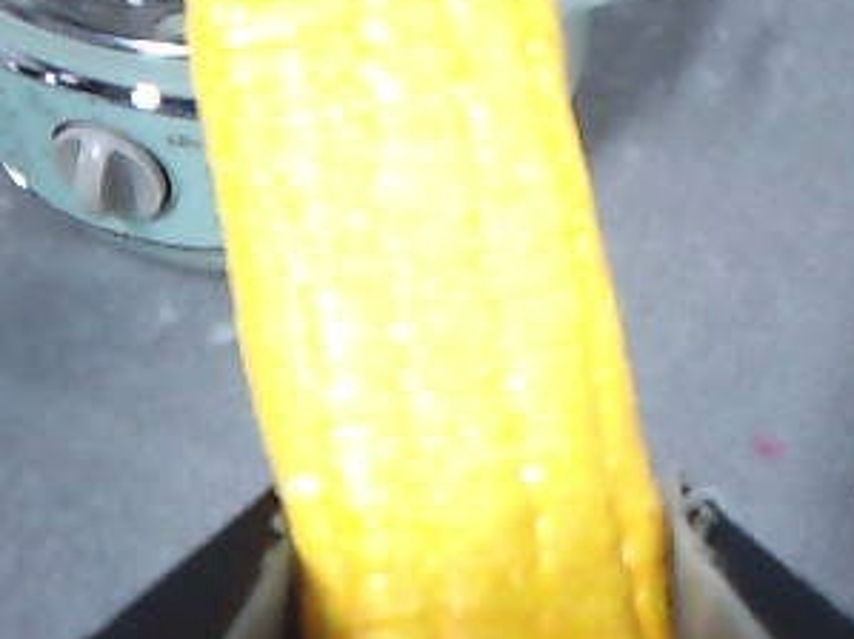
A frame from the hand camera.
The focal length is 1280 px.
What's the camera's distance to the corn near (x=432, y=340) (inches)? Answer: 4.4 inches
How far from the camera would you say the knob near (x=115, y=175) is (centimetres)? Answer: 41.1 centimetres
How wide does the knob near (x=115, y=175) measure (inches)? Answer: 1.5 inches
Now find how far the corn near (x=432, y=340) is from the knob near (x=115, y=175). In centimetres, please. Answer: 32.5 centimetres
